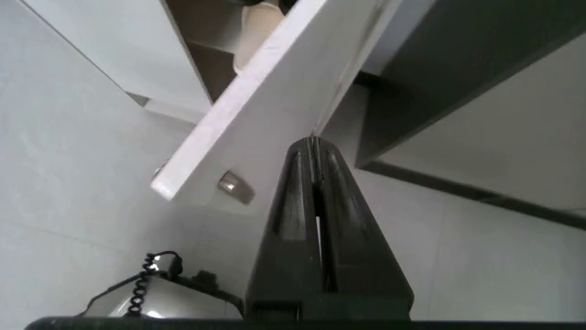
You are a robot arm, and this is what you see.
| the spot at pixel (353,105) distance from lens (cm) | 108 |
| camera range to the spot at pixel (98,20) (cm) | 51 |
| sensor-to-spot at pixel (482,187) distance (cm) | 85 |
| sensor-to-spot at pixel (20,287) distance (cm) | 91 |
